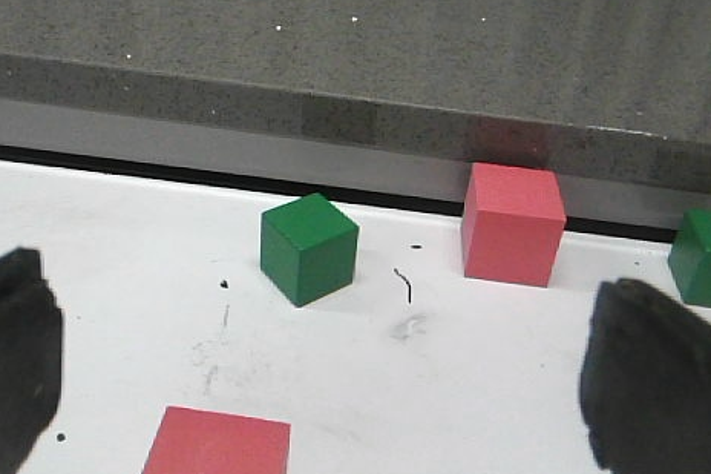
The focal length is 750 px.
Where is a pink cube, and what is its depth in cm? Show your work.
Position in the image: (515, 209)
Edges: (505, 281), (520, 169)
Span in pixels = sqrt((520 - 505)^2 + (281 - 169)^2) = 113 px
Real span ≈ 8.2 cm
Distance = focal length * real span / span in pixels = 750 * 8.2 / 113 = 54.4 cm
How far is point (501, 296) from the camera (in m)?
0.526
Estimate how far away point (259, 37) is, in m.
0.637
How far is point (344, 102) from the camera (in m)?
0.562
